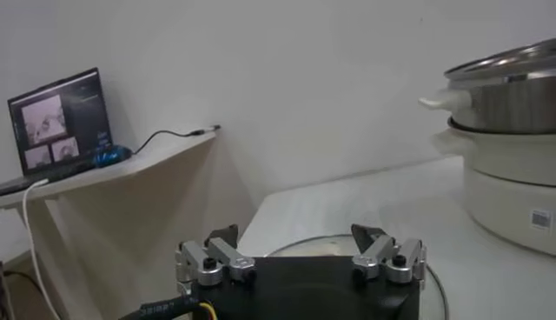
From the camera, how far is the spot at (144, 250)?
Answer:
96.6 cm
Any idea how far the spot at (446, 262) is from the spot at (152, 54)?
Answer:
82.2 cm
Please report the distance between the lens and the spot at (493, 175).
Answer:
33.9 cm
